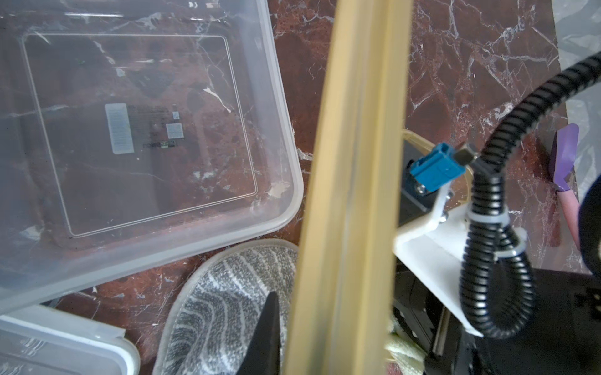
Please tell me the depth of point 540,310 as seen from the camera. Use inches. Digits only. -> 3.8
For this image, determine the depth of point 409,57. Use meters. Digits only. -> 0.259
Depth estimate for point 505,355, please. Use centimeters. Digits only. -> 10.0
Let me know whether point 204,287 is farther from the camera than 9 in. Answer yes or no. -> No
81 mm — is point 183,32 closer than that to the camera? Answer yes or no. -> No
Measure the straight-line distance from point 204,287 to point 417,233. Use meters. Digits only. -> 0.148
